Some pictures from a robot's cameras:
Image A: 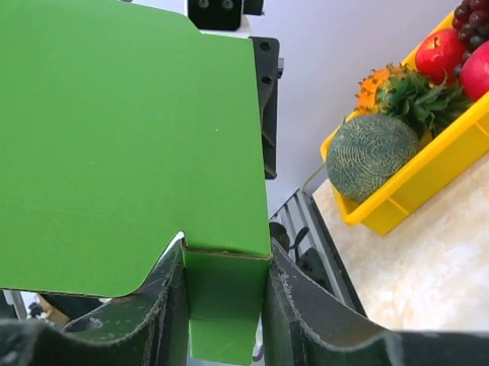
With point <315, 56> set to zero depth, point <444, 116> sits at -22 centimetres.
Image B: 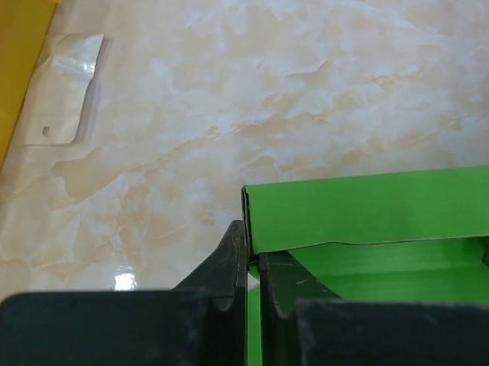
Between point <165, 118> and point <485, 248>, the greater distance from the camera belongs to point <165, 118>.
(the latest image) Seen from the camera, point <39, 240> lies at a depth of 20 centimetres.
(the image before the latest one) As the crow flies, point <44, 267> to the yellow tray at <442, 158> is 45 centimetres.
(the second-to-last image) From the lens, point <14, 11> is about 17 centimetres away.
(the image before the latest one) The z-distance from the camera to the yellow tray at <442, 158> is 45 centimetres.
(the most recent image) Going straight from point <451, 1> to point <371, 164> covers 12 centimetres.
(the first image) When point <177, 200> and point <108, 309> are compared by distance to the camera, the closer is point <108, 309>.
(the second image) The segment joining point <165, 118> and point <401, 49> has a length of 15 centimetres.
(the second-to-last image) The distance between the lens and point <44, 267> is 10 centimetres.
